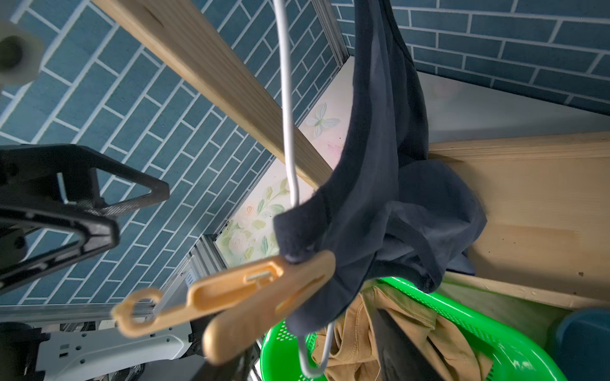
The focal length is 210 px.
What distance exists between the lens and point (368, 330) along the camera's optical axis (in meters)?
0.334

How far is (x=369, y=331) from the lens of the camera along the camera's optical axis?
332 mm

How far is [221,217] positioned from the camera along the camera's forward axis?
0.738 m

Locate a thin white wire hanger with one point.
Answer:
[287, 99]

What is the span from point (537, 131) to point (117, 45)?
30.74 inches

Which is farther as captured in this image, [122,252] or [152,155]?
[122,252]

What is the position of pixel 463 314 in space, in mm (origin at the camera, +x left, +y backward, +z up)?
(-209, -289, -146)

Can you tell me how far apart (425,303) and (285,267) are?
332mm

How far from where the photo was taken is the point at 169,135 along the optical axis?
1.684 ft

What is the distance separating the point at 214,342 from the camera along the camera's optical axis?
0.196 ft

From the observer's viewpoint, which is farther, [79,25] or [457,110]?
[457,110]

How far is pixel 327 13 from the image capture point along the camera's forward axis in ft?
1.974

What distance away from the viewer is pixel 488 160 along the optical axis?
15.93 inches

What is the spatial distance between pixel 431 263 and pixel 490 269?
187 millimetres

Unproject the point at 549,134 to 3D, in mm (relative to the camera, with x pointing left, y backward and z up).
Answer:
(-436, -387, 108)

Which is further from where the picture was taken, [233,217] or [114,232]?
[233,217]

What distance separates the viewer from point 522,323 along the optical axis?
320mm

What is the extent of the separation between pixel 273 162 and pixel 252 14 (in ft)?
1.141
